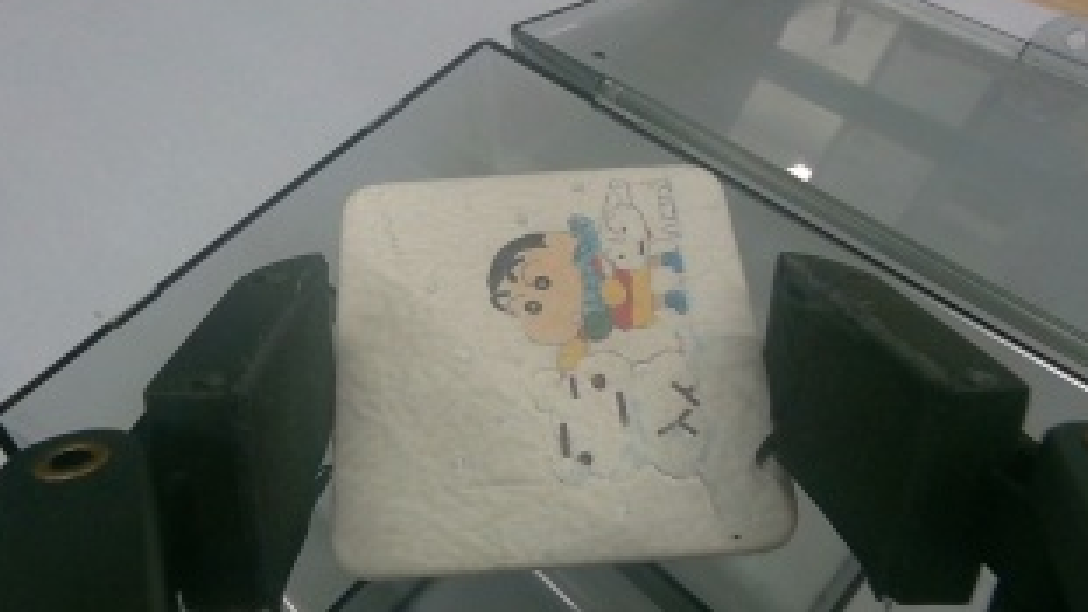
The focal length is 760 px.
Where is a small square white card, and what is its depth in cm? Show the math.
Pixel: (554, 396)
Endpoints: (337, 384), (759, 356)
Span in the image = sqrt((759 - 337)^2 + (384 - 356)^2) = 423 px
Physical span: about 5.2 cm
Depth = focal length * physical span / span in the image = 760 * 5.2 / 423 = 9.3 cm
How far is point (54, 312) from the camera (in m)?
0.197
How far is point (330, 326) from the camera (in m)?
0.094
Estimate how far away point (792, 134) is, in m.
0.203
